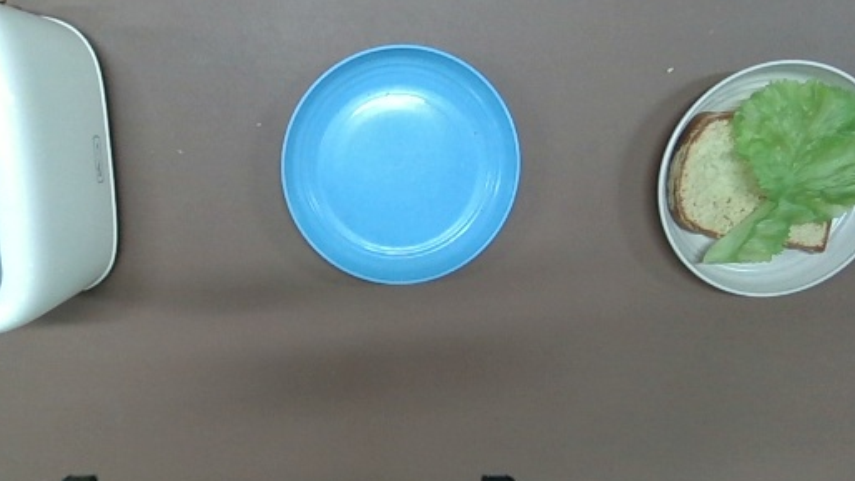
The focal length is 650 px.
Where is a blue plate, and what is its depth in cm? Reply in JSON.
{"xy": [400, 145], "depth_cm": 55.3}
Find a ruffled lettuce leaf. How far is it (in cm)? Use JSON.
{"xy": [795, 130], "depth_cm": 53.0}
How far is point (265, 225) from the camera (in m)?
0.573
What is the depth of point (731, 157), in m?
0.539
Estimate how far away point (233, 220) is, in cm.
57.3
